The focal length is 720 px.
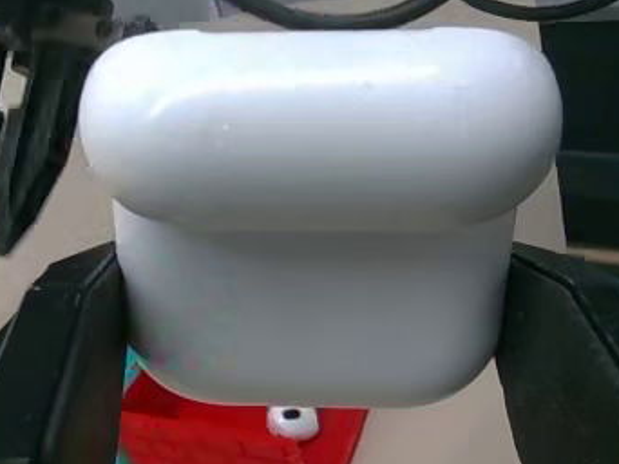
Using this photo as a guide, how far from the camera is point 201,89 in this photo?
0.235 feet

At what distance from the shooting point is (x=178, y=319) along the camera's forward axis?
89mm

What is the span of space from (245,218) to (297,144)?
10 mm

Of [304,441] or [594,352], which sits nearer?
[594,352]

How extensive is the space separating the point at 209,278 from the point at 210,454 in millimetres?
152

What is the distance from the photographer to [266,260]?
85 millimetres

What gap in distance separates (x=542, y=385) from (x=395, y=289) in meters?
0.02

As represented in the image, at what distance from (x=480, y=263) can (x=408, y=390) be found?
0.02 m

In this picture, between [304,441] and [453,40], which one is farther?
[304,441]

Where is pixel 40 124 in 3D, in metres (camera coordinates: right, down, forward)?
(-0.093, -0.037, 0.239)

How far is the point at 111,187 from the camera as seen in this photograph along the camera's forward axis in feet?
0.25

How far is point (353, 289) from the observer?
0.09 metres

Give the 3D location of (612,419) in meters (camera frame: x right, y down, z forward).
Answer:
(0.028, 0.017, 0.069)

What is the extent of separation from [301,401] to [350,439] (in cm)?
15.2

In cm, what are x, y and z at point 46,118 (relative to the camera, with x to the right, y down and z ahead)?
(-9.1, -3.9, 23.9)

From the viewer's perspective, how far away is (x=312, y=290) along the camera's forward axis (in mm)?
87

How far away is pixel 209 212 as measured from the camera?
0.07 m

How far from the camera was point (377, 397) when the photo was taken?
0.09m

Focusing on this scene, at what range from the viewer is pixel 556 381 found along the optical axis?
0.264ft

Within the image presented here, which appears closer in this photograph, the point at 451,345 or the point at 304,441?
the point at 451,345

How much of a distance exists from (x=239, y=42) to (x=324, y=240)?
0.081 ft
